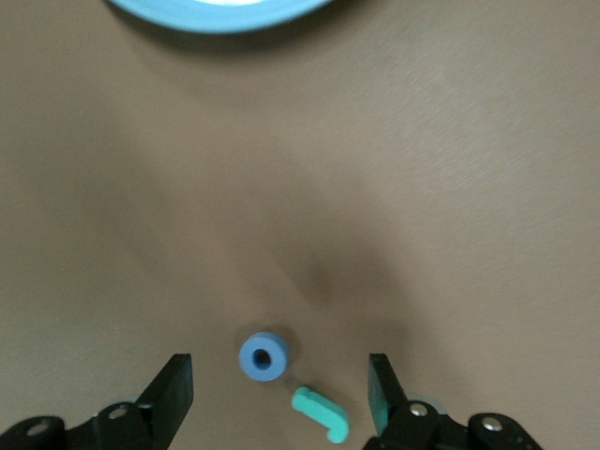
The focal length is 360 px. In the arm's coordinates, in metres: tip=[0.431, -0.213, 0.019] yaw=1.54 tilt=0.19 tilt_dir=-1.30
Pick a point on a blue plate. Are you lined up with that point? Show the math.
Blue plate: pixel (199, 16)
Going straight down, the gripper lands at: (293, 339)
Offset right in the image ~ -0.035 m
Offset up in the image ~ 0.155 m
Image right, in the arm's axes = (cos(yaw), sin(yaw)) = (cos(1.54), sin(1.54)) = (0.031, 1.000)
Image up, in the arm's axes = (-sin(yaw), cos(yaw)) = (-1.000, 0.031)
Move = offset right * image right + offset up * image up = -0.035 * (0.031, 1.000) + 0.155 * (-1.000, 0.031) = (-0.156, -0.030) m
Goal = tip + move = (0.431, -0.213) + (-0.156, -0.030) = (0.275, -0.243) m
Distance to move = sqrt((-0.156)**2 + (-0.030)**2) = 0.159 m
Lined up (within 0.02 m)? 0.159 >= 0.02, so no
